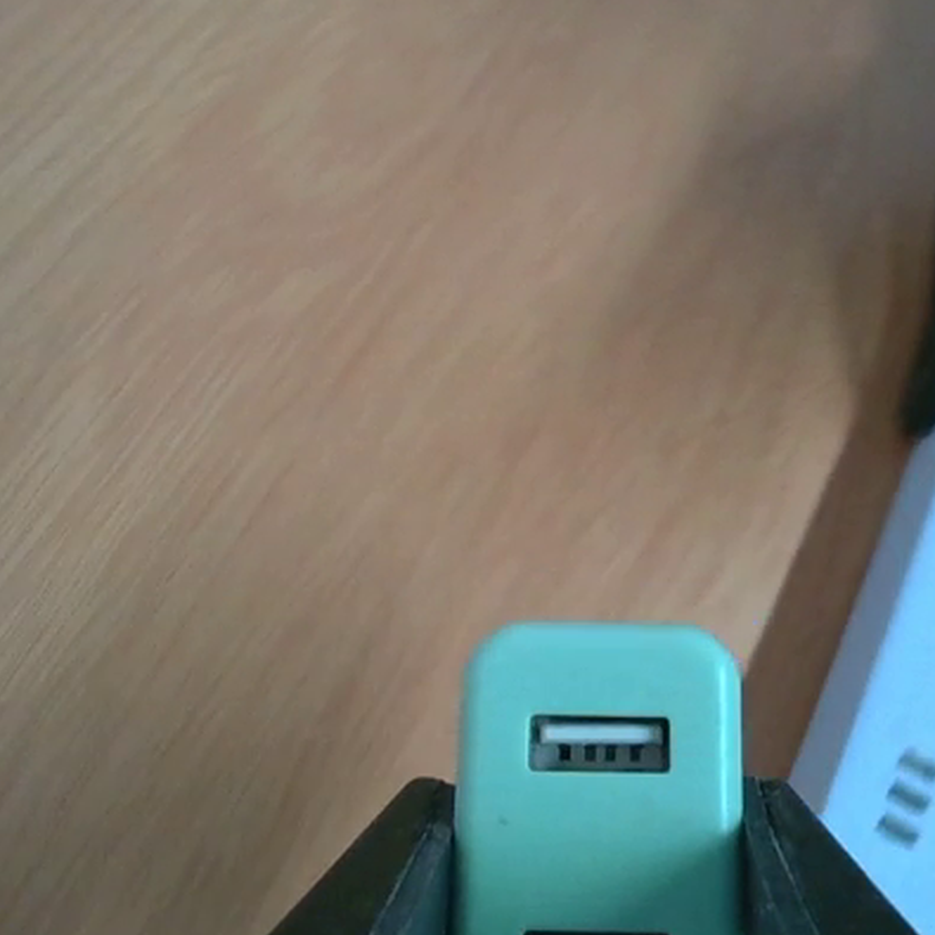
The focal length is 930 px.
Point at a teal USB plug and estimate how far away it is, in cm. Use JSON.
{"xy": [597, 796], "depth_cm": 8.1}
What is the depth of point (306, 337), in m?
0.208
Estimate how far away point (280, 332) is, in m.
0.207
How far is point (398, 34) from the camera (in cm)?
24.0
